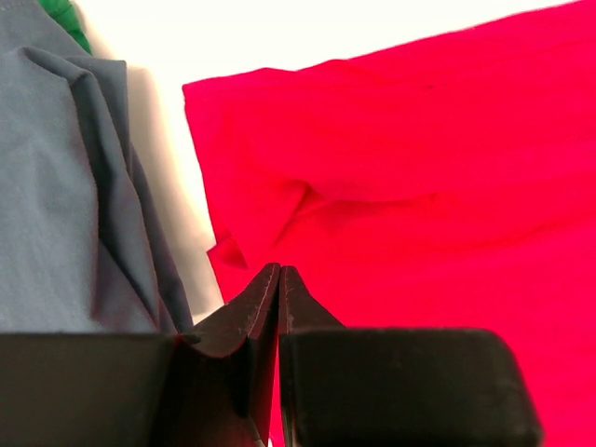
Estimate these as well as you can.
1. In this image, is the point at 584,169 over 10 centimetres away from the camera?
yes
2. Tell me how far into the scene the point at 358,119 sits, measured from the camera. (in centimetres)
approx. 19.1 centimetres
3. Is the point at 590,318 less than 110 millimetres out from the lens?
no
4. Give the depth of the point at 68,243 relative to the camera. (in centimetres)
approx. 15.0 centimetres
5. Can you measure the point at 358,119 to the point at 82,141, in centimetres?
approx. 13.1 centimetres
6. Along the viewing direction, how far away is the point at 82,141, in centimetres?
approx. 15.2 centimetres
